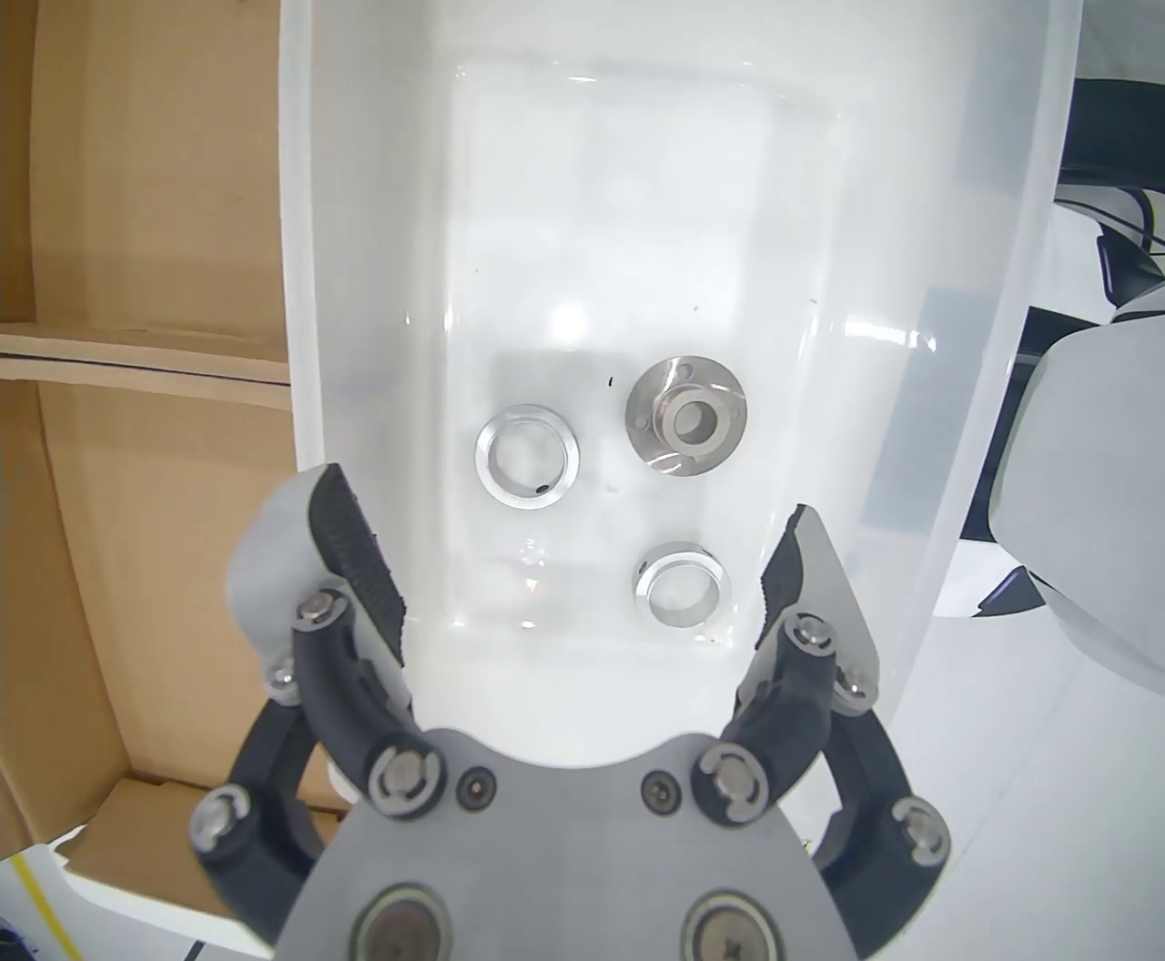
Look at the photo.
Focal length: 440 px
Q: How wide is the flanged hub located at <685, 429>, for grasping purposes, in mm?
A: Somewhere near 54 mm.
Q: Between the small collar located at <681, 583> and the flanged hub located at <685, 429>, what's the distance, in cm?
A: That's roughly 8.5 cm.
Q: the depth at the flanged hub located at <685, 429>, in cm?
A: It's about 19.3 cm away.
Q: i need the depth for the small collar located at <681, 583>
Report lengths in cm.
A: Roughly 23.0 cm.
